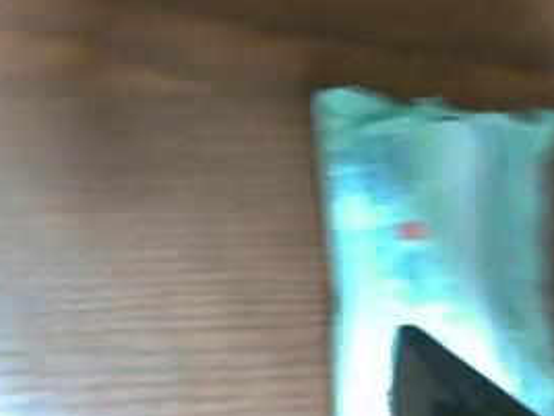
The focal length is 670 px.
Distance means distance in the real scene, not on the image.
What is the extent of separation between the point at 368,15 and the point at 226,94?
5.9 centimetres

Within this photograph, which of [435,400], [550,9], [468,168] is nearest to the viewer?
[435,400]

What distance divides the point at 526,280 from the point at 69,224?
0.145 meters

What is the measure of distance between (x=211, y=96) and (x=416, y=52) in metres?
0.076

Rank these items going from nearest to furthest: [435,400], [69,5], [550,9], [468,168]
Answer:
[435,400] < [69,5] < [468,168] < [550,9]

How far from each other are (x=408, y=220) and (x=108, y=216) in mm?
92

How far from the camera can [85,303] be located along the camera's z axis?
20.4 centimetres

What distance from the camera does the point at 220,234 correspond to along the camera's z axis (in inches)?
8.59

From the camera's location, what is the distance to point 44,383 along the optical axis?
20.0 centimetres

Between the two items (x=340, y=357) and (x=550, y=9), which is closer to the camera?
(x=340, y=357)

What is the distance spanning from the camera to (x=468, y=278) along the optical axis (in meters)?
0.215

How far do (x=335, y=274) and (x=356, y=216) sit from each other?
0.080 feet

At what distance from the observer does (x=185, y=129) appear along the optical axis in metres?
0.213

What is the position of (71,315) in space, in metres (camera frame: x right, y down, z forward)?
(-0.063, 0.033, 0.202)

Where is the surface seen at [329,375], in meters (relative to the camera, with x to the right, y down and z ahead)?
(0.016, 0.055, 0.233)

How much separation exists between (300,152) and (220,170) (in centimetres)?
2.8

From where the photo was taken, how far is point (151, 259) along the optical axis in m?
0.210

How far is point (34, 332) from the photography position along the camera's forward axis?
19.8cm

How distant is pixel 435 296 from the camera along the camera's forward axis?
21.3 centimetres

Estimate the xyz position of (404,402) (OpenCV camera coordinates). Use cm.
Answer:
(1.5, 2.3, 8.7)

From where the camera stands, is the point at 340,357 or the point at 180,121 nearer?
the point at 180,121

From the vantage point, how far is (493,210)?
0.223 meters

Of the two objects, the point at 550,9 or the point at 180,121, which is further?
the point at 550,9
